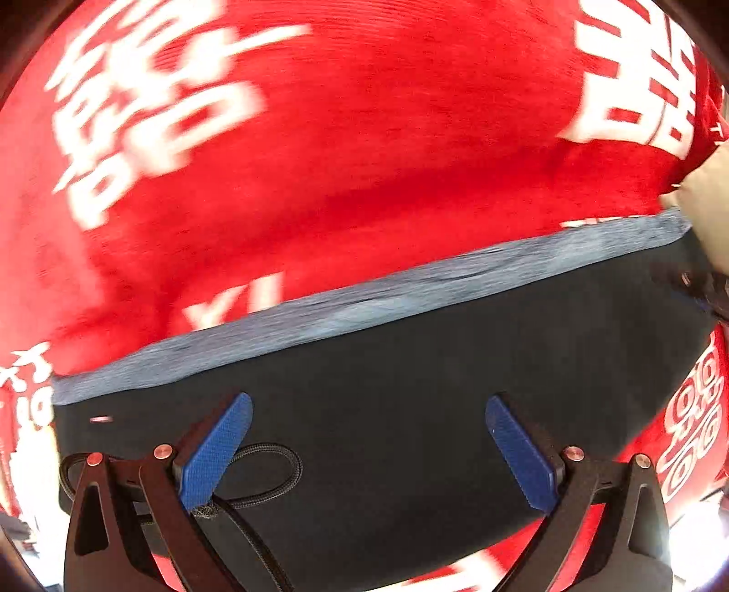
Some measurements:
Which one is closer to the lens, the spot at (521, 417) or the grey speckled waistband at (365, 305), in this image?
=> the spot at (521, 417)
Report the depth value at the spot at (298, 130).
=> 12.0 cm
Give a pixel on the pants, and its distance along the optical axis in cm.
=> (410, 387), 14.1 cm
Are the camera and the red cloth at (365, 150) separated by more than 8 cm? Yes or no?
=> yes
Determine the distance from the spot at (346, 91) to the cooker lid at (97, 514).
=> I'd need a view that shows the cooker lid, and this one doesn't.
